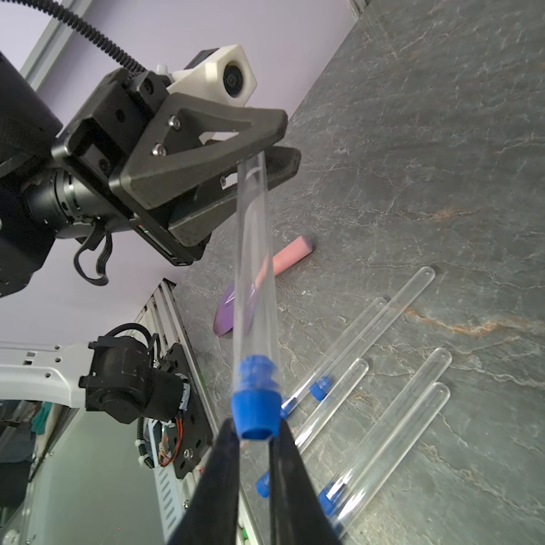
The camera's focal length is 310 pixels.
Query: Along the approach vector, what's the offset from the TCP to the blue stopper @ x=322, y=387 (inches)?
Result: 6.3
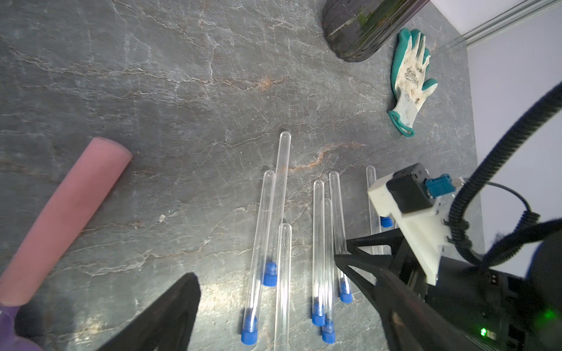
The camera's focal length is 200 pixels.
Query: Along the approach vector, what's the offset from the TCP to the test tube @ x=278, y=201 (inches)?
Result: 5.0
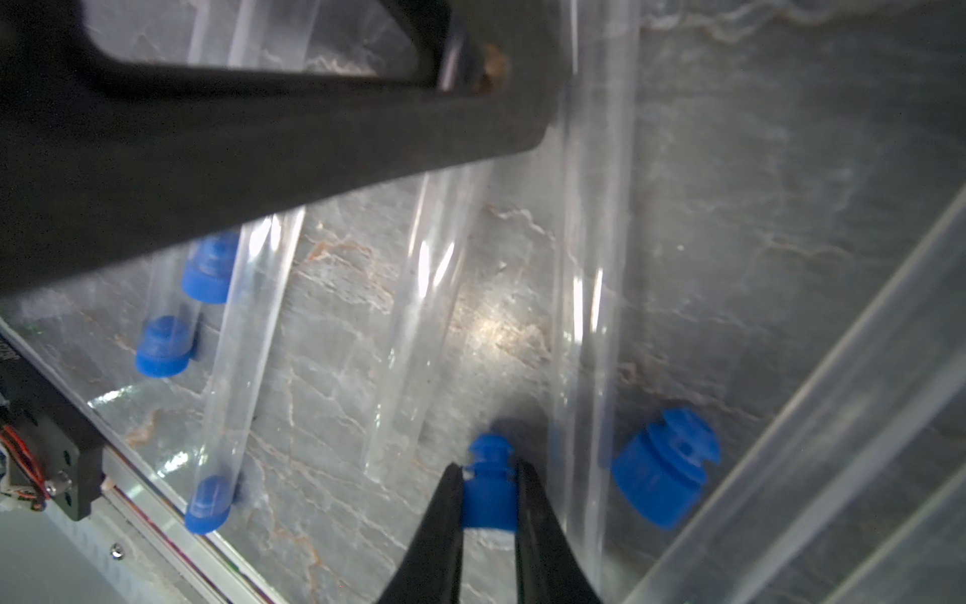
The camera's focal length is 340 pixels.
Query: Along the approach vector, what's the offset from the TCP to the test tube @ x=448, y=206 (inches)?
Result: 0.9
